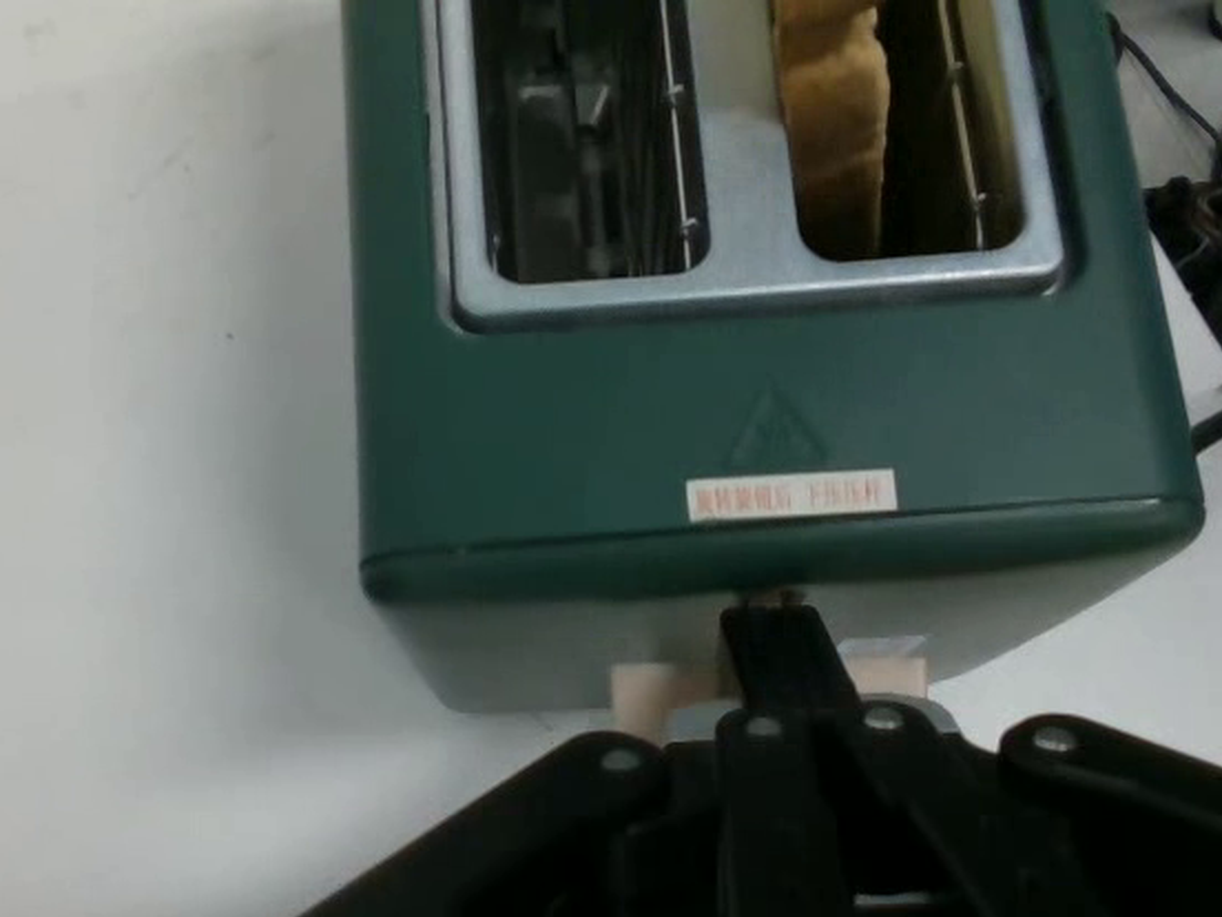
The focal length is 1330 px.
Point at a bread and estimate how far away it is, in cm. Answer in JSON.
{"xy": [829, 109], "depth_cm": 20.5}
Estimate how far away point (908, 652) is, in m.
0.265
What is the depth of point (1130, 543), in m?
0.197
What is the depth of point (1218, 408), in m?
0.359
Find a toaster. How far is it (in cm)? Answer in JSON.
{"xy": [731, 402], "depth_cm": 19.7}
